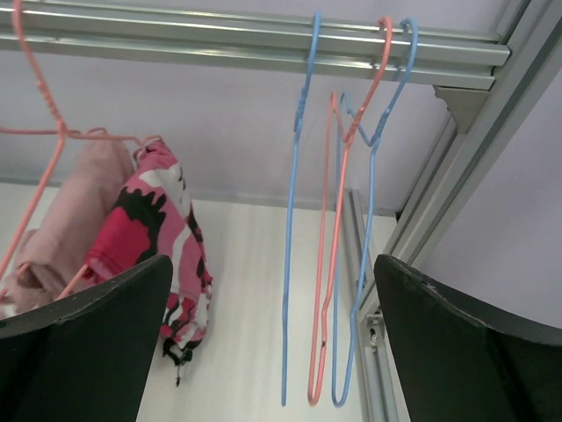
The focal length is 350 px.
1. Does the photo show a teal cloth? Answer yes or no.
no
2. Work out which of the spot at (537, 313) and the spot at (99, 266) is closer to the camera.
the spot at (99, 266)
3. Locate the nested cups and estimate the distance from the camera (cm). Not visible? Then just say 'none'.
none
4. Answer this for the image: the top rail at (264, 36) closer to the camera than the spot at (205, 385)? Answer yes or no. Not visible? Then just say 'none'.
yes
